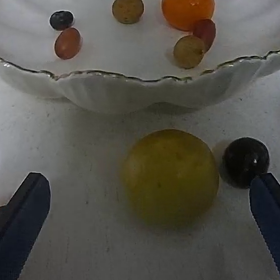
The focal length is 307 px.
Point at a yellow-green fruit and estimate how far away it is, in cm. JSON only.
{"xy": [171, 177], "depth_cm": 13.0}
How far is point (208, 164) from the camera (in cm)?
13.8
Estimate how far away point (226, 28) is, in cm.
25.5
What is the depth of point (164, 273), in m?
0.133
